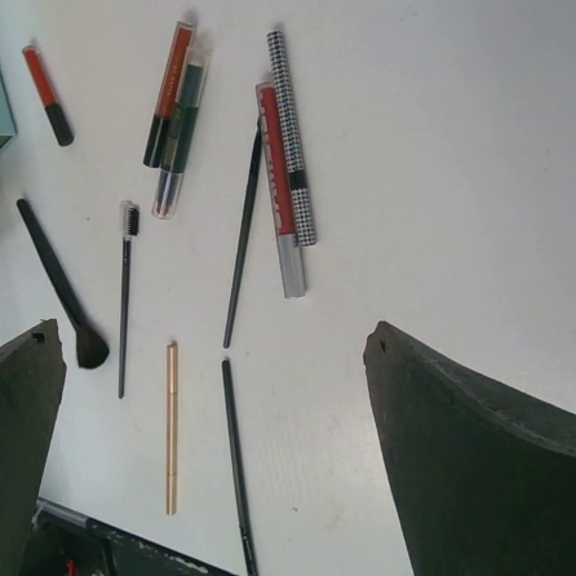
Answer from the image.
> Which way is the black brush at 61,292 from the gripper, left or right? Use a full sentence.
From the hand's current position, the black brush at 61,292 is to the left.
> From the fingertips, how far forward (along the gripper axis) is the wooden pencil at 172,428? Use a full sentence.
The fingertips would draw even with the wooden pencil at 172,428 after a forward move of 10.3 cm.
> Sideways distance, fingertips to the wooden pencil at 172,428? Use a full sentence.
Relative to the jaws, the side-to-side position of the wooden pencil at 172,428 is 3.8 cm to the left.
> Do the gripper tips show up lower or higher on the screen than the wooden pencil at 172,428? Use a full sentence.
In the picture, the gripper tips appear higher than the wooden pencil at 172,428.
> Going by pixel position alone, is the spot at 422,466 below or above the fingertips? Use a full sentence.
In the 2D image, the spot at 422,466 is below the fingertips.
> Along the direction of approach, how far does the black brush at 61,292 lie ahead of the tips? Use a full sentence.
Projected onto the approach axis, the distance from the fingertips to the black brush at 61,292 comes to 23.3 cm.
